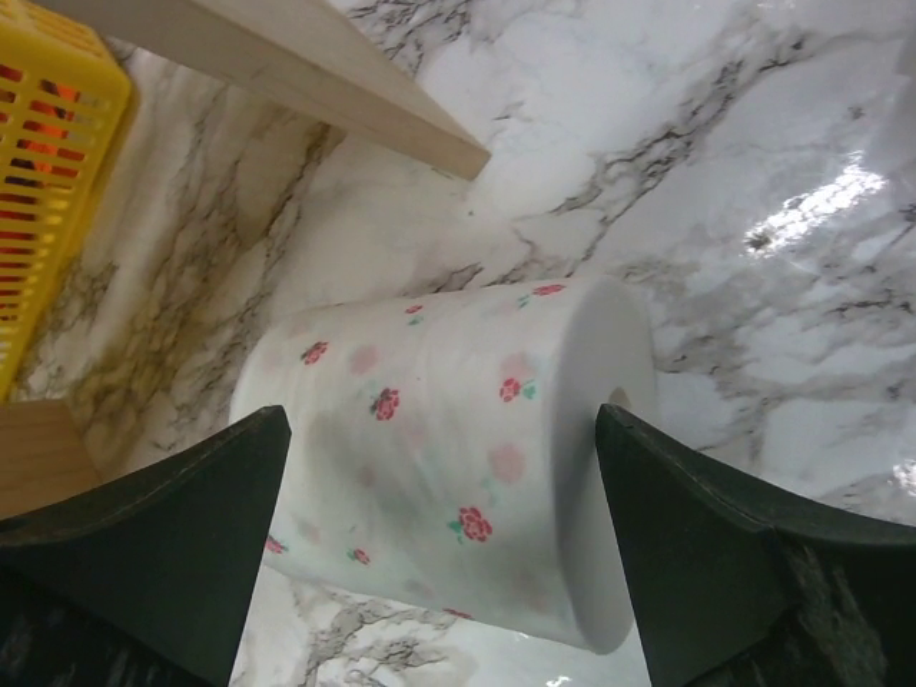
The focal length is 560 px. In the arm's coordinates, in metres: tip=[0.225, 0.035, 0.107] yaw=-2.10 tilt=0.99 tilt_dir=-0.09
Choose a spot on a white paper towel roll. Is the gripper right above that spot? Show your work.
White paper towel roll: at (440, 487)
Spot straight below the gripper: (438, 420)
Error right in the picture ≈ 0.005 m
Error up in the picture ≈ -0.015 m
Picture right, in the arm's axes = (cos(yaw), sin(yaw)) = (cos(-2.10), sin(-2.10)) = (-0.505, -0.863)
Picture up, in the arm's axes = (-sin(yaw), cos(yaw)) = (0.863, -0.505)
Move = error right · picture right + error up · picture up = 0.005 · (-0.505, -0.863) + (-0.015) · (0.863, -0.505) = (-0.015, 0.003) m
Goal = tip + move = (0.225, 0.035) + (-0.015, 0.003) = (0.210, 0.038) m
Length of the move = √((-0.015)² + 0.003²) = 0.015 m
Lined up (within 0.02 m)? 0.015 < 0.02, so yes
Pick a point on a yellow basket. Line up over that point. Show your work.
Yellow basket: at (65, 92)
Spot straight below the gripper: (438, 420)
Error right in the picture ≈ -0.328 m
Error up in the picture ≈ 0.185 m
Picture right, in the arm's axes = (cos(yaw), sin(yaw)) = (cos(-2.10), sin(-2.10)) = (-0.505, -0.863)
Picture up, in the arm's axes = (-sin(yaw), cos(yaw)) = (0.863, -0.505)
Move = error right · picture right + error up · picture up = -0.328 · (-0.505, -0.863) + 0.185 · (0.863, -0.505) = (0.325, 0.190) m
Goal = tip + move = (0.225, 0.035) + (0.325, 0.190) = (0.550, 0.225) m
Length of the move = √(0.325² + 0.190²) = 0.376 m
Lined up to begin with (within 0.02 m)? 0.376 ≥ 0.02, so no
